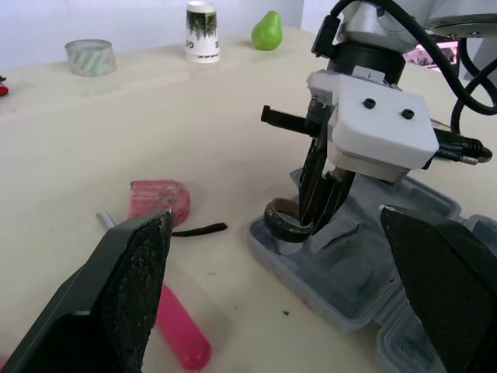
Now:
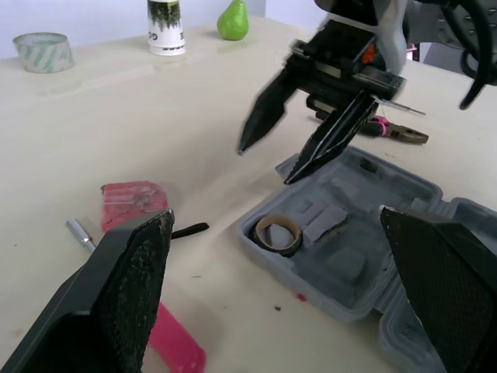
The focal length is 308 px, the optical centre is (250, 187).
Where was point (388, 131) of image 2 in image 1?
hidden
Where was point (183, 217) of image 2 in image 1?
[204, 215]
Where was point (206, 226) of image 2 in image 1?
[225, 226]
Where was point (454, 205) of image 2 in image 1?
[472, 222]
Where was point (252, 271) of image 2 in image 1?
[261, 271]
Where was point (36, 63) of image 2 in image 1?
[83, 67]
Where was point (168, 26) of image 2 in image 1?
[205, 35]
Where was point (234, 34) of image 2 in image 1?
[268, 44]
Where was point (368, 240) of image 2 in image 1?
[377, 251]
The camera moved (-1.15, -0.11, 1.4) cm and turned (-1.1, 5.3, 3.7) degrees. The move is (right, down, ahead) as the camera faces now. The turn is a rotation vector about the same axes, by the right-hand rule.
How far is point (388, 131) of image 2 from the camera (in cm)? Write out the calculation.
Same point in image 1: hidden, so can't triangulate
Estimated depth ≈ 41.4 cm
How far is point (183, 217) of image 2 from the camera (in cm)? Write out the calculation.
Same point in image 1: (204, 215)
Lens distortion: small
Corrected for the turn = (204, 215) rotated by (1.1, -5.3, -3.7) degrees = (176, 213)
Disparity in x = 176 − 183 = -7 px, too small to triangulate
Estimated depth ≈ 27.1 cm
